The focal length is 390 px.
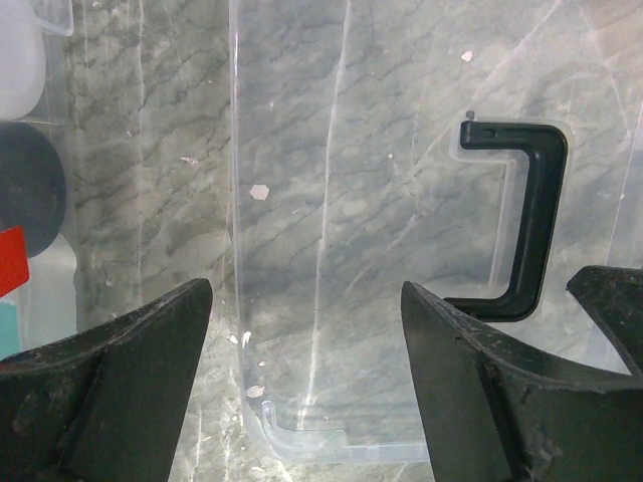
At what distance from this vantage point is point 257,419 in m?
0.19

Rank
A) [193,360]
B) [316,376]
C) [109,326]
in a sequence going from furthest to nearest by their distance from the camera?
[316,376], [193,360], [109,326]

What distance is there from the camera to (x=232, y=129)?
0.15 m

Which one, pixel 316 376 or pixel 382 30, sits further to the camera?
pixel 316 376

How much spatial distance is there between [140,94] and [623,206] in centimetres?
21.0

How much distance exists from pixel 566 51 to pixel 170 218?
0.568 feet

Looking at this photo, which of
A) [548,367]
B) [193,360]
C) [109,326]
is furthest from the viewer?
[193,360]

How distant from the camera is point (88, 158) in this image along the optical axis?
0.15 meters

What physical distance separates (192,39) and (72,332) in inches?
5.23

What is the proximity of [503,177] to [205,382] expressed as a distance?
162 mm

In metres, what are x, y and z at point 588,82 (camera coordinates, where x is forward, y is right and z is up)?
(0.159, 0.110, 0.066)

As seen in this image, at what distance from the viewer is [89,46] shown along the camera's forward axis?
0.466 ft

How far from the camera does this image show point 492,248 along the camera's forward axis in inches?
6.91

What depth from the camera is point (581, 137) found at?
165 mm

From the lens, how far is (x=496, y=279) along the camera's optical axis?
0.18m

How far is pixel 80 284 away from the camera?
0.17 meters

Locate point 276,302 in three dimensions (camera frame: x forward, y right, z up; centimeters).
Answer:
(17.5, -1.9, -2.6)

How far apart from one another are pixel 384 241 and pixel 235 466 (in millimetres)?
136

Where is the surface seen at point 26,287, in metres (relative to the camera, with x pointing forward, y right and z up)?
(0.164, -0.124, -0.019)

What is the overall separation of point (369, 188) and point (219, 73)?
0.07m

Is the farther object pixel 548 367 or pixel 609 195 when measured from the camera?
pixel 609 195

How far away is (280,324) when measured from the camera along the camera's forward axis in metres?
0.18

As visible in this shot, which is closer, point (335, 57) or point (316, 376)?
point (335, 57)
